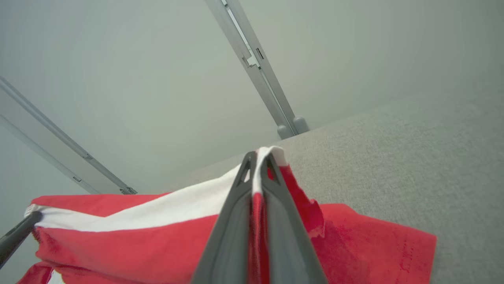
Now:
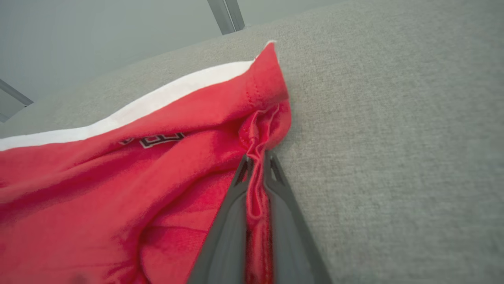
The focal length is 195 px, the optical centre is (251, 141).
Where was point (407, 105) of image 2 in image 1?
[454, 214]
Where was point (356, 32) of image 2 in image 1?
[401, 146]
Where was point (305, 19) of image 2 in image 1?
[356, 132]
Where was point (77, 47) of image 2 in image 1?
[168, 144]
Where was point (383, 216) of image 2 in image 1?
out of view
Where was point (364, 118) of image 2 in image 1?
[424, 225]
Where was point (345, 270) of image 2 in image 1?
out of view
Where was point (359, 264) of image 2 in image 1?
out of view
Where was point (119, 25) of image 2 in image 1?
[200, 128]
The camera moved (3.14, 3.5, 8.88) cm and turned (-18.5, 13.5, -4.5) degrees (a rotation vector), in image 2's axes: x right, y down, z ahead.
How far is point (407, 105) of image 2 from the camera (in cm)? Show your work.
In image 1: (454, 214)
Lens distortion: too large to triangulate
Depth by eye ≈ 11.2 cm
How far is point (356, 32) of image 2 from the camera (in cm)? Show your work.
In image 1: (401, 146)
Lens distortion: small
Corrected for the turn = (401, 146) rotated by (18.5, -13.5, 4.5) degrees = (343, 94)
Parallax in y = 94 − 32 = 62 px
Pixels from centre = 94 − 141 = -47 px
Depth = (focal length × move down − pixels from centre × move ahead) ÷ parallax = (195 × 3.5 − (-47) × 8.88) ÷ 62 = (682.5 − (-417.36)) ÷ 62 = 1099.86 ÷ 62 = 17.7 cm
